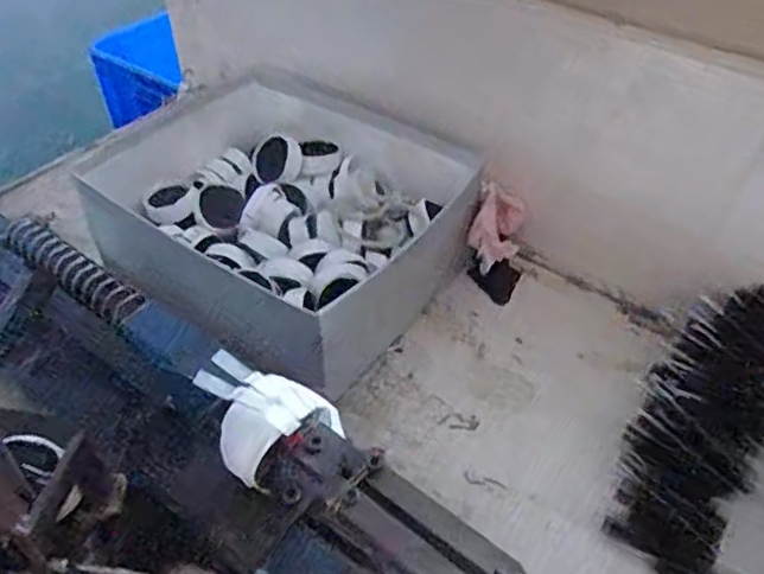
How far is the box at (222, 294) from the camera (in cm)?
67.3
